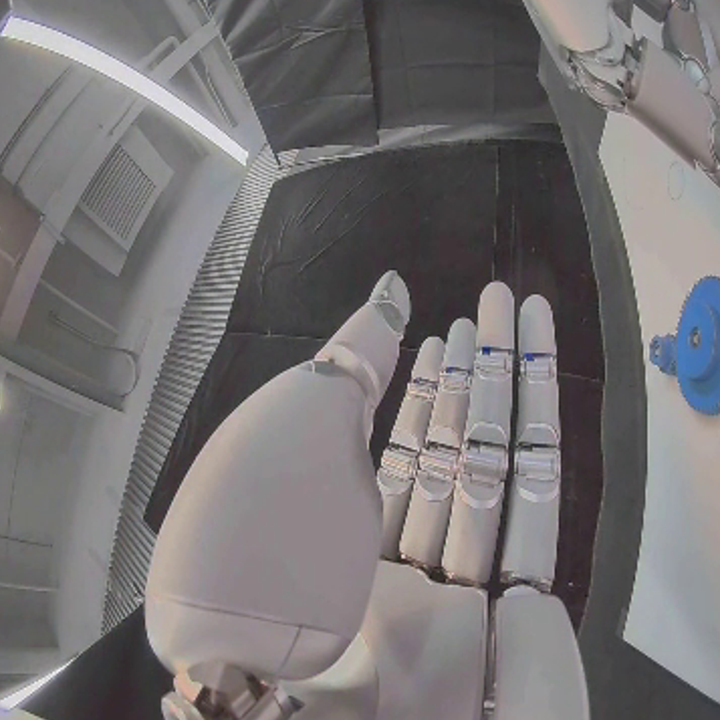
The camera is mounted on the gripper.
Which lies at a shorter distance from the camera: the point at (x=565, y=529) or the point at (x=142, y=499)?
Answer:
The point at (x=565, y=529).
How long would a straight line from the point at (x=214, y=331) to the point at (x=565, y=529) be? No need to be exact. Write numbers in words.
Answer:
One hundred forty-two centimetres.
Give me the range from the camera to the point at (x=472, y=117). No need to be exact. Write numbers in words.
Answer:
Ninety-nine centimetres.
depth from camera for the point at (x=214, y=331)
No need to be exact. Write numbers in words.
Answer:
One hundred eighteen centimetres.
